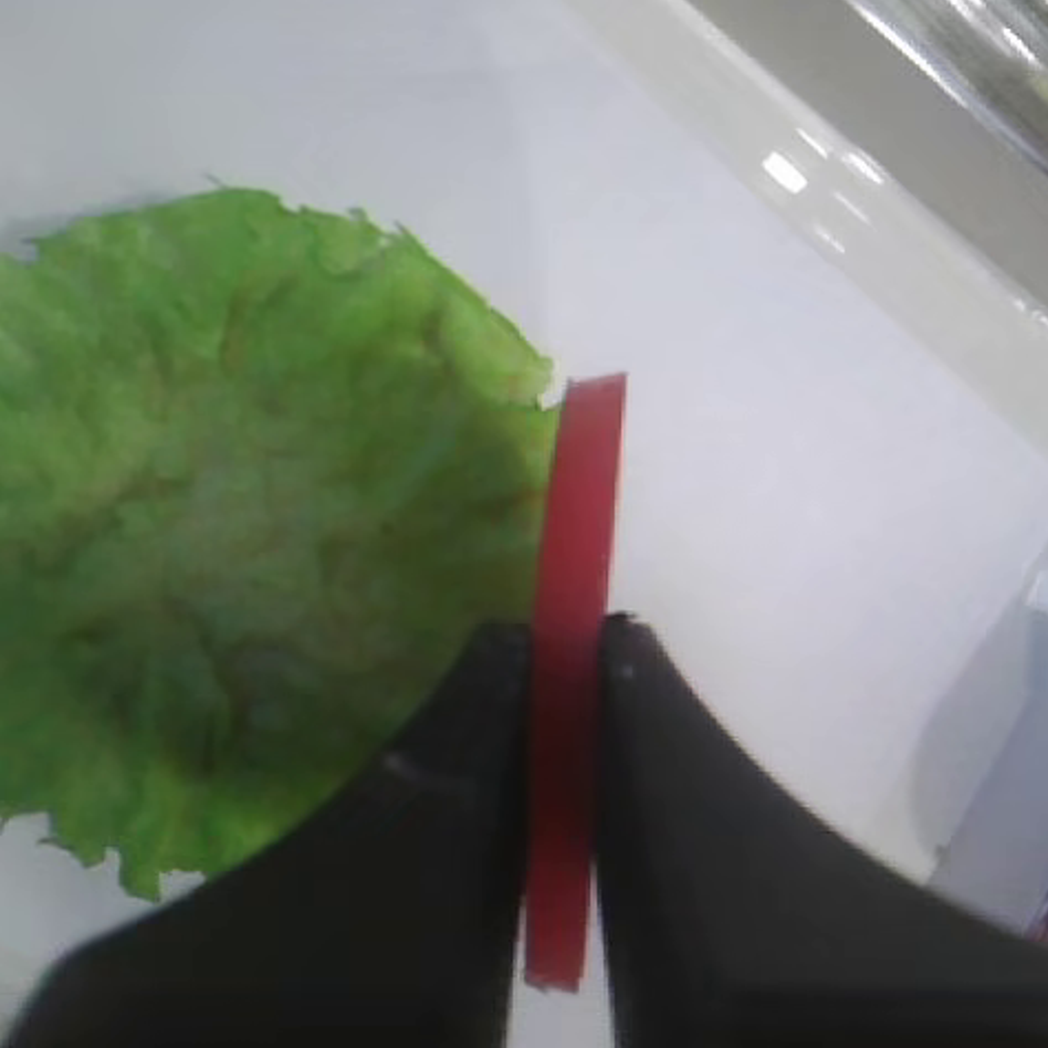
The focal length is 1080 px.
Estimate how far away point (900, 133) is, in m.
0.229
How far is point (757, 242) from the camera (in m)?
0.229
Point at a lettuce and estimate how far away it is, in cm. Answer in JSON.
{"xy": [186, 584], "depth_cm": 18.0}
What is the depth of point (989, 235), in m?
0.243
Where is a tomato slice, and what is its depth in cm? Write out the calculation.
Location: (575, 651)
Edge pixels: (544, 988), (589, 379)
Span in pixels = √((589 - 544)² + (988 - 379)²) = 611 px
Actual span ≈ 7.1 cm
Distance = focal length · actual span / span in pixels = 1080 · 7.1 / 611 = 12.5 cm
